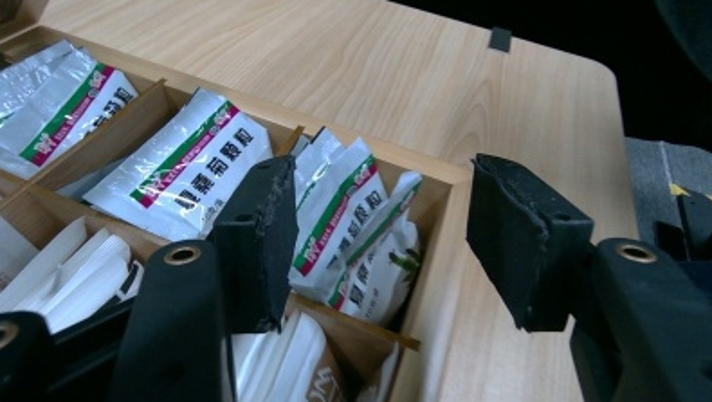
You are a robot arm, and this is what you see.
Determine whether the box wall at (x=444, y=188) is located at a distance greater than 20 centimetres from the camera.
no

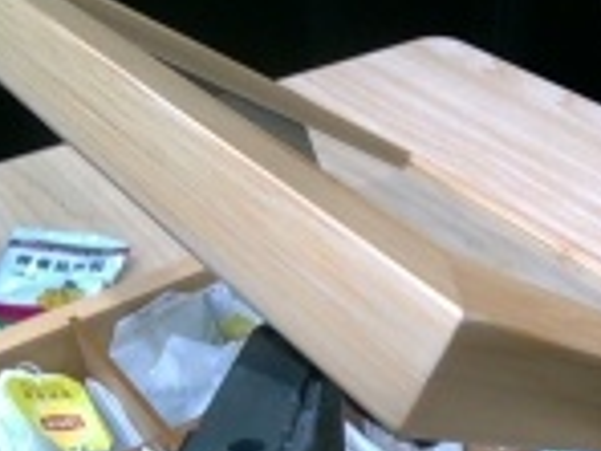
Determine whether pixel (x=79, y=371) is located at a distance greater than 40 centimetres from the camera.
no

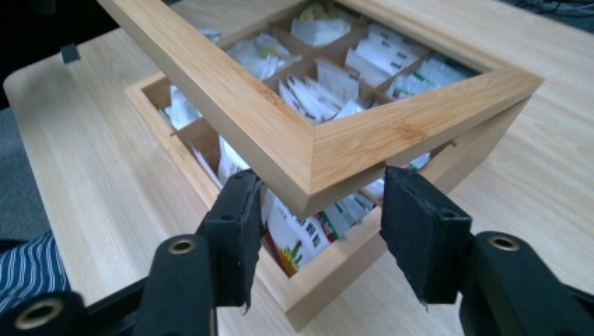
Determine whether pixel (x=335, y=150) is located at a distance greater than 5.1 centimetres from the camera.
yes

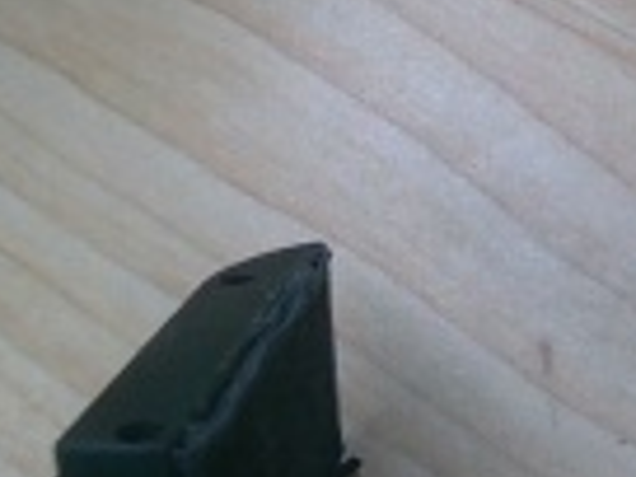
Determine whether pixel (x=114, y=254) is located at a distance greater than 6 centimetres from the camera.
yes

